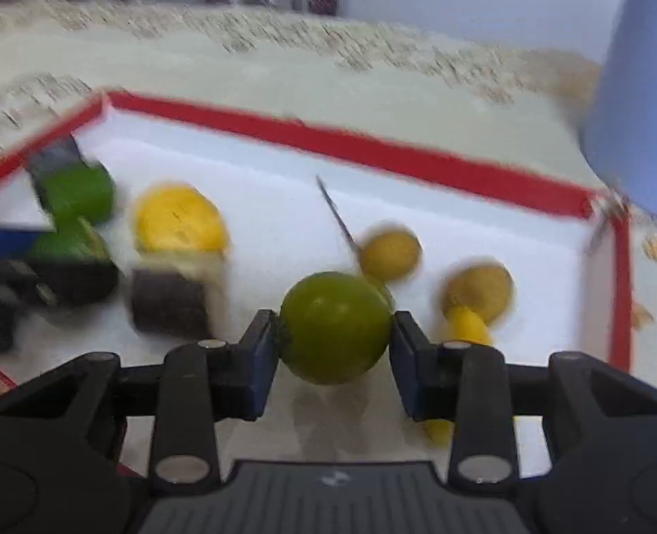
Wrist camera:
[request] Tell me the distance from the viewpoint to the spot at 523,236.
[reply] The spot at 523,236 sits about 24.5 centimeters away.
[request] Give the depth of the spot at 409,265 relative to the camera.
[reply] Estimated at 21.4 centimeters.
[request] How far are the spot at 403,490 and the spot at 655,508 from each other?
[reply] The distance is about 3.1 centimeters.
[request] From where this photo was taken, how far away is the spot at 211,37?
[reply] 47.2 centimeters, roughly.
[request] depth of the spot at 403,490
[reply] I'd say 5.8 centimeters.
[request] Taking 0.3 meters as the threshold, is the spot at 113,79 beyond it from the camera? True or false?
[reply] True
